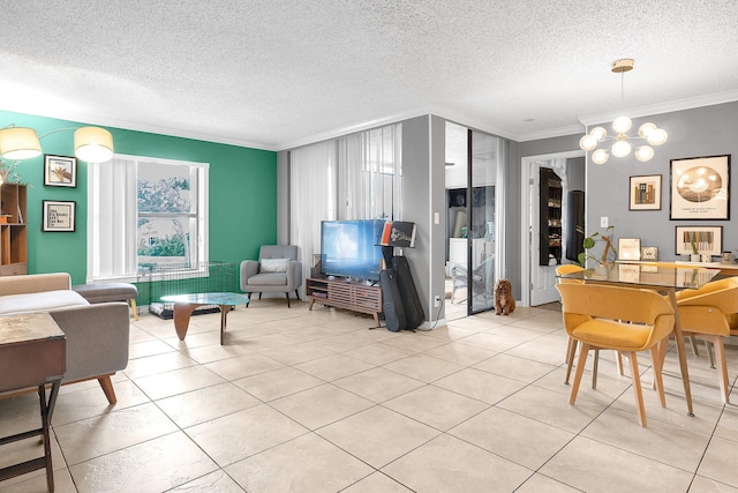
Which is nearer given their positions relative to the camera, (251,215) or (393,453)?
(393,453)

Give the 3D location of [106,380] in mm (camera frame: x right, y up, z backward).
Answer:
(-1700, -867, -2781)

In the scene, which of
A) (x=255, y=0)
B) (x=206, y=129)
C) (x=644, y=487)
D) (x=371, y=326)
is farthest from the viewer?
(x=206, y=129)

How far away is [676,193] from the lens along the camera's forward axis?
4559 mm

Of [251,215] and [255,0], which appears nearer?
[255,0]

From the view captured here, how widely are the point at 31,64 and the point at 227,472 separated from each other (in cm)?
371

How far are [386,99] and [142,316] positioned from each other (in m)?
4.09

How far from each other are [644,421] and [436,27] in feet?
9.09

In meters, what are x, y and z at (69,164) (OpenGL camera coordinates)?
(-3.61, 0.99, -5.17)

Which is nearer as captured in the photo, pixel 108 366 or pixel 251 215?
pixel 108 366

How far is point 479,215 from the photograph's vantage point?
5.80 m

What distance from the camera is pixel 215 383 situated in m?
3.15

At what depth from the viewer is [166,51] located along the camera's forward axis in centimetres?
333

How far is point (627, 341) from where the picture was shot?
2.52 m

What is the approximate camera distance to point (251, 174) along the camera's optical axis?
6.91 metres

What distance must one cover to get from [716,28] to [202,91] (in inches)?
168

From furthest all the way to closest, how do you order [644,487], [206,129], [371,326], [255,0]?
1. [206,129]
2. [371,326]
3. [255,0]
4. [644,487]

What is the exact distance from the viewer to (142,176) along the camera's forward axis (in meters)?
5.90

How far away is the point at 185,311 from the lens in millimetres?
4254

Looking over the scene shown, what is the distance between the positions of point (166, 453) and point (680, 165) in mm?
5279

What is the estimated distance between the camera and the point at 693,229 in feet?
14.6

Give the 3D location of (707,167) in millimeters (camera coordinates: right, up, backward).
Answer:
(3451, 800, -4375)

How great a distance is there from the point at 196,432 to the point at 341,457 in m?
0.87
